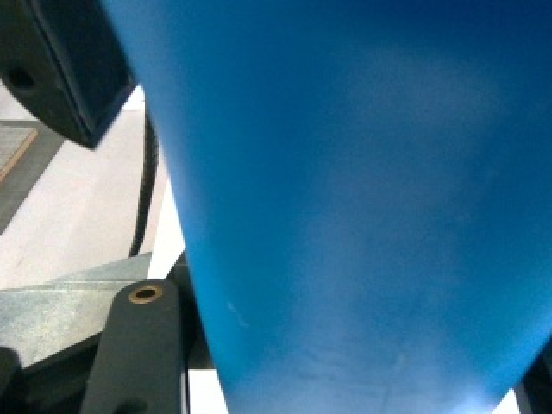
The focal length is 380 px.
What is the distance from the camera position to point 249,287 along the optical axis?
5.7 centimetres

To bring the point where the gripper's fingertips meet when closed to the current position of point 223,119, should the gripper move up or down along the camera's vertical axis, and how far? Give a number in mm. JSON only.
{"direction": "up", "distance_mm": 16}

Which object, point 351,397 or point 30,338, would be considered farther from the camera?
point 30,338

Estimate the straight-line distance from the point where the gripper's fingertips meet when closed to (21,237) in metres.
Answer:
1.202

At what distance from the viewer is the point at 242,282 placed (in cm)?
5.7

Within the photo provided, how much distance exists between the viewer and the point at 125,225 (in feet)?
3.697

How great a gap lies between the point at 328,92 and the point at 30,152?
1.562 meters

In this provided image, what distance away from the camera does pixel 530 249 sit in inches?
1.79

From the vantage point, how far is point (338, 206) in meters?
0.044

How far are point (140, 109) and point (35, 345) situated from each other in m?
1.407

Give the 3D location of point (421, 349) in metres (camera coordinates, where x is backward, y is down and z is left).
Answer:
(-0.059, 0.023, -0.024)

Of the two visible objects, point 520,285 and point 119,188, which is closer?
point 520,285

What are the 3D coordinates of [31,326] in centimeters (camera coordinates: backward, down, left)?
(-35.1, 10.9, 22.0)

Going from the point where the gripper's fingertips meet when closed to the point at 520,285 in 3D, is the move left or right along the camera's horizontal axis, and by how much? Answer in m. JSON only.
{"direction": "right", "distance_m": 0.019}

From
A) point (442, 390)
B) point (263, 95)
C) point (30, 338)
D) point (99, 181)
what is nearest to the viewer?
point (263, 95)

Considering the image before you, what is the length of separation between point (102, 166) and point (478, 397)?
1.399 metres

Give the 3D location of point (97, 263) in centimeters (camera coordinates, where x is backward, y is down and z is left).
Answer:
(-102.7, 15.0, 47.4)

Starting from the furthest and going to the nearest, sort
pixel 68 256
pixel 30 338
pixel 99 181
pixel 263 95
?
pixel 99 181 → pixel 68 256 → pixel 30 338 → pixel 263 95

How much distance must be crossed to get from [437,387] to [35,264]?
115.8 cm

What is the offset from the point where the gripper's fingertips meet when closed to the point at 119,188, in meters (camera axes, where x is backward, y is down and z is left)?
(-1.124, -0.065, 0.515)

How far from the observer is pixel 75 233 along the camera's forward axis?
3.589 feet

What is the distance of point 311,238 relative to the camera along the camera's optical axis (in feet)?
0.158

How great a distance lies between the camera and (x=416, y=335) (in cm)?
5.7

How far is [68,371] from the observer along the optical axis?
0.071m

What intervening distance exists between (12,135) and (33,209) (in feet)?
1.283
